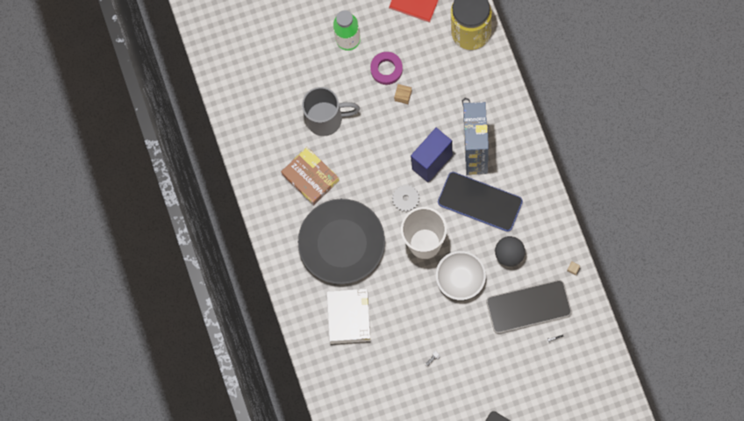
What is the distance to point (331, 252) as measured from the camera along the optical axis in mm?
3670

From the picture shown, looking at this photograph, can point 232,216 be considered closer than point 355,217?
No

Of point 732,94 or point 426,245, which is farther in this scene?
point 732,94

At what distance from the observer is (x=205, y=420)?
14.048ft

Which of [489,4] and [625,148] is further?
[625,148]

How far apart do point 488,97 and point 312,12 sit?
376 millimetres

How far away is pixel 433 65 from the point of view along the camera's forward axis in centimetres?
375.5

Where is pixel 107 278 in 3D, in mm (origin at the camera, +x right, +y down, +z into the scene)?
(-583, 150, 4371)

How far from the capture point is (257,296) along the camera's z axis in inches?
171.06

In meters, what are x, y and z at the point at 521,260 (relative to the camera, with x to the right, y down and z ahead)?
(0.273, 0.090, 3.618)

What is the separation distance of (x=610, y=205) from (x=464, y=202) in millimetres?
766

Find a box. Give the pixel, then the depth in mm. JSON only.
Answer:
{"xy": [310, 175], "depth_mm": 3685}

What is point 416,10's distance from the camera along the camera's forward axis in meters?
3.77

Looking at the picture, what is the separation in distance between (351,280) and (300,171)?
0.23 m

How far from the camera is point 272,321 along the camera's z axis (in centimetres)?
432.9

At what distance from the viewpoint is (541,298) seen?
362.6 cm

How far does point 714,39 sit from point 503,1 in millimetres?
481

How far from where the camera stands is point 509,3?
4485 millimetres
